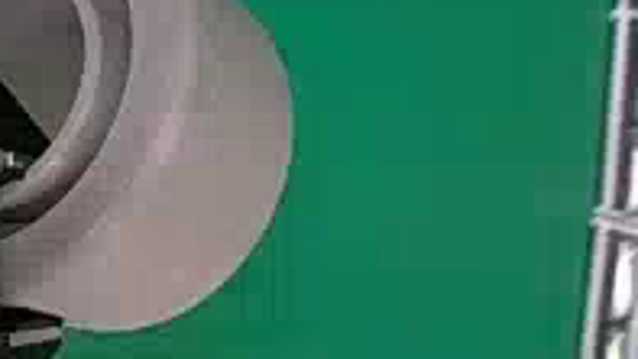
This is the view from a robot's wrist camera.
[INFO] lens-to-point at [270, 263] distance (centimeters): 39.4
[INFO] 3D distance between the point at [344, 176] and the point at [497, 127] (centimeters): 13.6
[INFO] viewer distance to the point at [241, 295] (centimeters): 38.6
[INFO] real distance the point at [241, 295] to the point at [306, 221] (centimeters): 5.7
